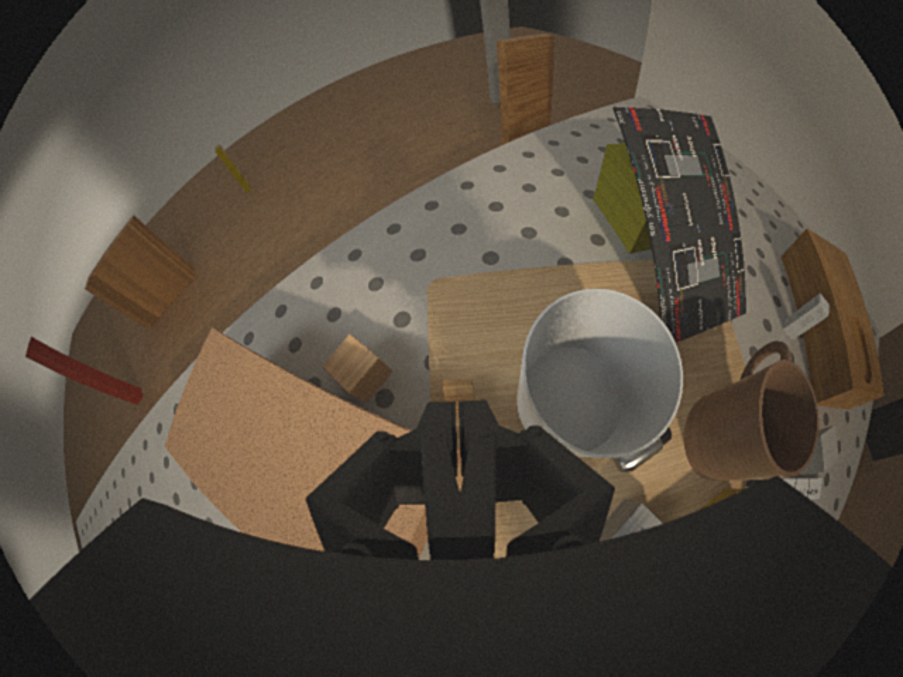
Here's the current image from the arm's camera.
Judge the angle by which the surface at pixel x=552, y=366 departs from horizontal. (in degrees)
0

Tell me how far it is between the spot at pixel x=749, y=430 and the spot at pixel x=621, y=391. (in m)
0.109

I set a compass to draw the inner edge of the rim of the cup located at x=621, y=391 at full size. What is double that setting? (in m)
0.090

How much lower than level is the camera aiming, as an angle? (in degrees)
66

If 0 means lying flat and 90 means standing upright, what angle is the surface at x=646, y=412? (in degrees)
88

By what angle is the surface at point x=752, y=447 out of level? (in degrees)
90

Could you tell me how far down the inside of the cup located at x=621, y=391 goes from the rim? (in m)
0.082

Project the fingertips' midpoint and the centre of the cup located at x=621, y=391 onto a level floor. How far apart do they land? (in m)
0.081

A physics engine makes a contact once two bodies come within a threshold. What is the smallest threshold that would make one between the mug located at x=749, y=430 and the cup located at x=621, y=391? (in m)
0.059

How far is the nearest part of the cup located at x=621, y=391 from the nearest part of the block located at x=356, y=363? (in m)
0.101

